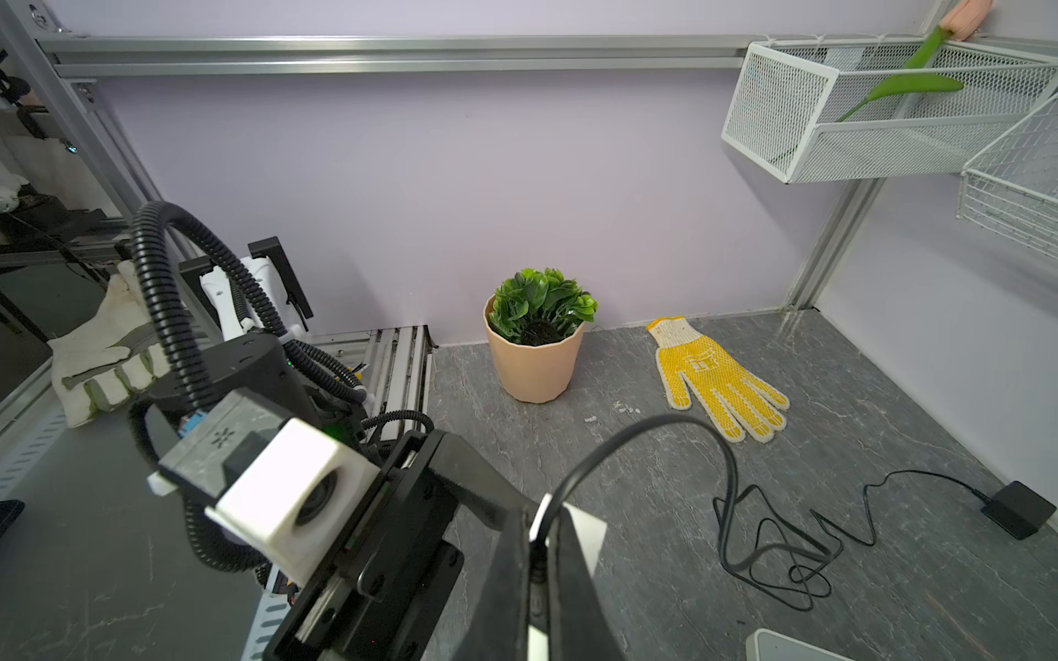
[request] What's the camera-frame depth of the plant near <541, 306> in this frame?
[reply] About 47.1 cm from the camera.
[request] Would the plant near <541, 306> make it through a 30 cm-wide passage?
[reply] Yes
